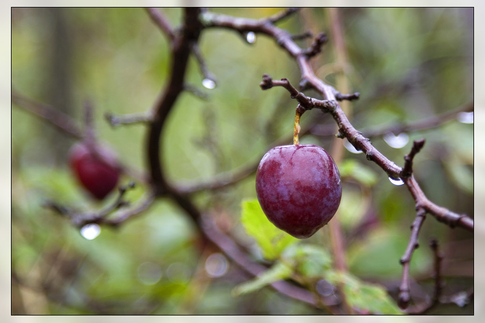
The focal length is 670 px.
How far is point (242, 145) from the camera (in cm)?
46.2
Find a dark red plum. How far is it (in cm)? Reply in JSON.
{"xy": [298, 188], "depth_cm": 18.4}
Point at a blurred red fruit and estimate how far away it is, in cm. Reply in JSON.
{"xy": [94, 168], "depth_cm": 34.3}
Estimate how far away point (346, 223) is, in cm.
35.5
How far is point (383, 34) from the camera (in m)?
0.433
